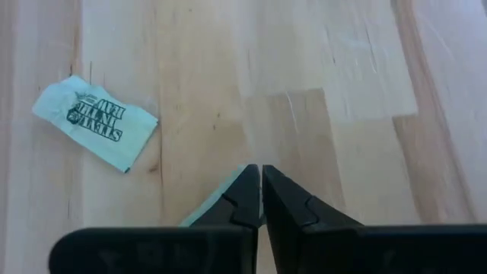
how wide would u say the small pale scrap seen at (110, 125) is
About 30 mm
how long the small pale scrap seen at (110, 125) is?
About 57 mm
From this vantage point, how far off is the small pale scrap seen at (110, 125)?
About 130 mm
